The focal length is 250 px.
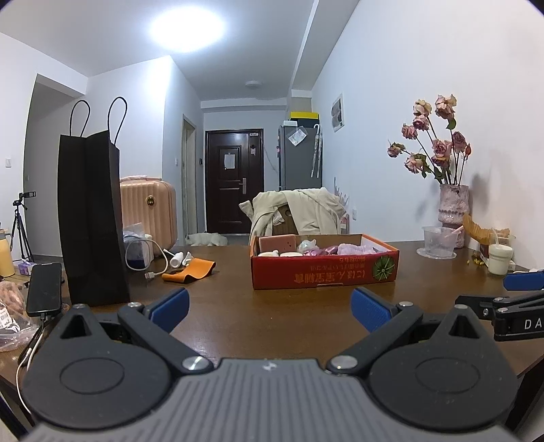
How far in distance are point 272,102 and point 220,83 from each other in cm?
119.6

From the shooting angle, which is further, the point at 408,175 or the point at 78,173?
the point at 408,175

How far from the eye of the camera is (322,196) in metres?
1.42

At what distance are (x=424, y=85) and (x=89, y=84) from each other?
3.87 m

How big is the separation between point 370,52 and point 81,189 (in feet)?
6.46

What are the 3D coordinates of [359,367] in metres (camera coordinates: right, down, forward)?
(0.023, 0.037, 0.057)

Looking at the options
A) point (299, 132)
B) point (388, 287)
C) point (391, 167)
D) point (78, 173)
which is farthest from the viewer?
point (299, 132)

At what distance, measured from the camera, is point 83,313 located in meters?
0.07

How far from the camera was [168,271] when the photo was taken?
613mm

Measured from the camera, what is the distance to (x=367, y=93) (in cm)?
164.5

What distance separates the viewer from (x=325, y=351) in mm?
297

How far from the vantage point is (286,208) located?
56.78 inches

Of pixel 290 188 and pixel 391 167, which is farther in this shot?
pixel 290 188

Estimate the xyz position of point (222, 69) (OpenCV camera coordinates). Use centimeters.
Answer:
(-71.3, -230.1, 315.2)

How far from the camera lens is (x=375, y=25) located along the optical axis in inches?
49.57

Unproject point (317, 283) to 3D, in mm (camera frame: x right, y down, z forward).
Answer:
(94, 115, 511)

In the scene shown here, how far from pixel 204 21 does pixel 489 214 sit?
2.83 metres

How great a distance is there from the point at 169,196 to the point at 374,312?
75.5cm

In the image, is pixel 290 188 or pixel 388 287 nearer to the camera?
pixel 388 287

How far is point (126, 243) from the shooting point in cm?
61.3

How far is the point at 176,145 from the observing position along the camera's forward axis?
324.4cm

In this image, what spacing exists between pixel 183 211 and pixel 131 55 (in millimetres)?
2450

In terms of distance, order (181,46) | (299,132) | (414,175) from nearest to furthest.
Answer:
1. (414,175)
2. (181,46)
3. (299,132)
